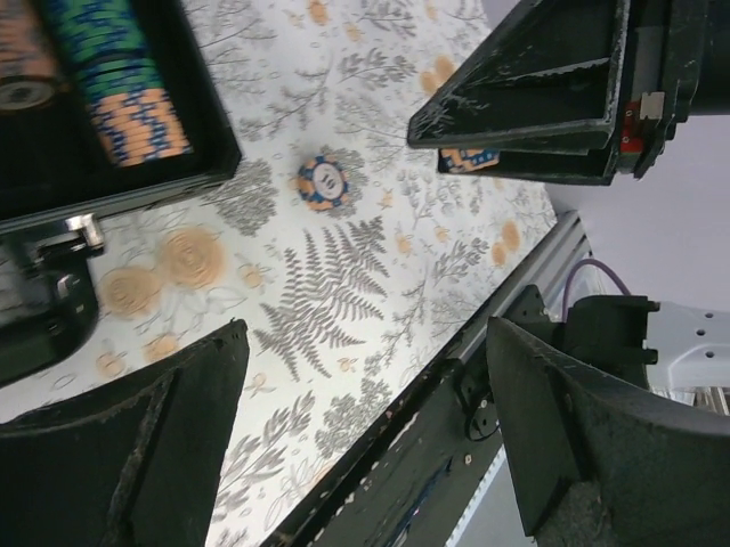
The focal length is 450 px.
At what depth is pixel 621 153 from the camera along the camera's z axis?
17.0 centimetres

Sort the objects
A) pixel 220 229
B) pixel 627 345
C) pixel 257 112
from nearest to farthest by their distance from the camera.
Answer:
pixel 220 229
pixel 257 112
pixel 627 345

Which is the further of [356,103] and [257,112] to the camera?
[356,103]

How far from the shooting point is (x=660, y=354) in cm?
35.4

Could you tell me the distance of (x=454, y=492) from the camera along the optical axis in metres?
0.41

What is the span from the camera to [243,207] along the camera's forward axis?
303mm

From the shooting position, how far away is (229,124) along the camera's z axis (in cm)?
24.8

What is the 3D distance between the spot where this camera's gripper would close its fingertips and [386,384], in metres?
0.23

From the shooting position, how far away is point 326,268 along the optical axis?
0.34m

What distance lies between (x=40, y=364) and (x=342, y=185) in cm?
22.4

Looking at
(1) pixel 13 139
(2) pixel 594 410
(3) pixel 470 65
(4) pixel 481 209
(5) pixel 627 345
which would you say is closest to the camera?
(2) pixel 594 410

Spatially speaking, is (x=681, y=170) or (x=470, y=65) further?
(x=681, y=170)

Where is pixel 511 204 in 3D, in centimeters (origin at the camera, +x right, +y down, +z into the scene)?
(17.3, -8.7, 55.4)

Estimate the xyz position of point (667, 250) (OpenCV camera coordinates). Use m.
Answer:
(0.426, -0.036, 0.638)

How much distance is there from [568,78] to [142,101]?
0.638 feet

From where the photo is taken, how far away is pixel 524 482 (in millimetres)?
114

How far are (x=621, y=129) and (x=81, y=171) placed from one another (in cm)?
24.4

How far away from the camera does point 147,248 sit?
257 millimetres

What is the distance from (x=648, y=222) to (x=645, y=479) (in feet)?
2.24

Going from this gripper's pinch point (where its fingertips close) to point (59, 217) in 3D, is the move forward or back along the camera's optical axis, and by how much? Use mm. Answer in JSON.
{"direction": "forward", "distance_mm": 38}

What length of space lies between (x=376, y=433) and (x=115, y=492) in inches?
12.04

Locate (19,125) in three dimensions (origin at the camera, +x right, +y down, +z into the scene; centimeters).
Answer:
(-16.6, -7.0, 20.8)

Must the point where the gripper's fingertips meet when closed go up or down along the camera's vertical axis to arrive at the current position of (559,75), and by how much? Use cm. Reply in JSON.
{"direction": "up", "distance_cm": 9.1}

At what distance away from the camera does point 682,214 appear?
23.71 inches

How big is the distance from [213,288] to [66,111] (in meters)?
0.12

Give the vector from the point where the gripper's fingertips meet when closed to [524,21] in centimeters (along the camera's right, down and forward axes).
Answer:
(6.0, -11.7, 2.0)

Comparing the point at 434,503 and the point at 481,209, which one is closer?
the point at 434,503
